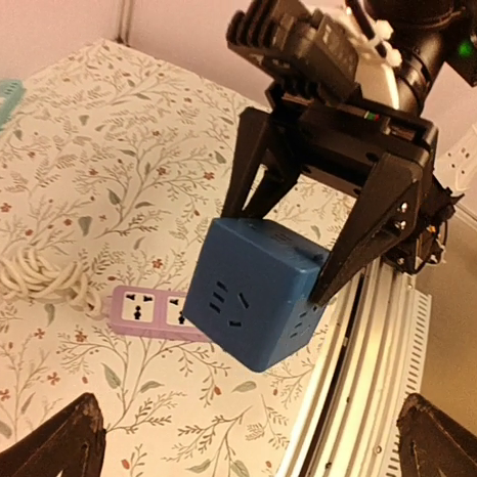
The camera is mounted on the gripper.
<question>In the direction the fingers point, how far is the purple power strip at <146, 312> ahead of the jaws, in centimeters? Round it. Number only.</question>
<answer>24</answer>
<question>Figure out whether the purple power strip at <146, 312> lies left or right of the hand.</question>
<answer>left</answer>
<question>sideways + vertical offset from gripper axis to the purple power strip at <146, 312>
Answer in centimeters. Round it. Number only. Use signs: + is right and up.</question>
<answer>-11, -14</answer>
